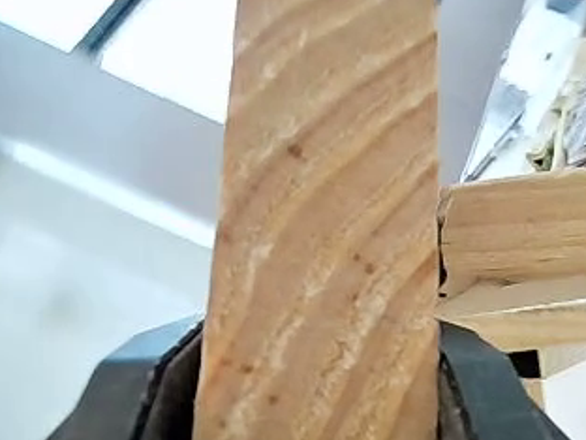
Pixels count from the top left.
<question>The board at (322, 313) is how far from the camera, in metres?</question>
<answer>0.072 metres.</answer>
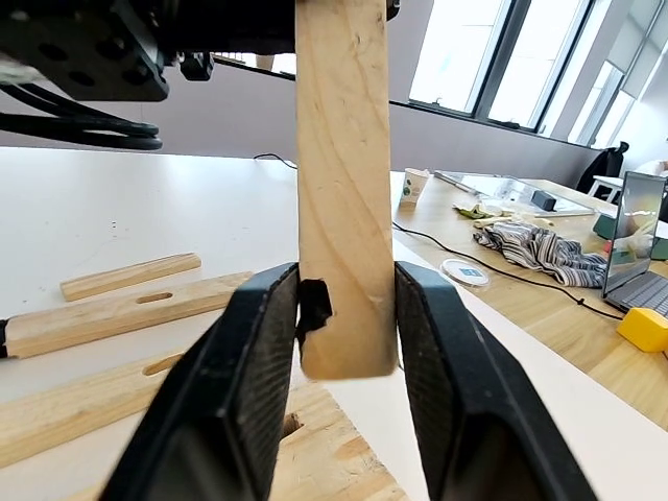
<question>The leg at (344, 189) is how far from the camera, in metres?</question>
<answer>0.094 metres.</answer>
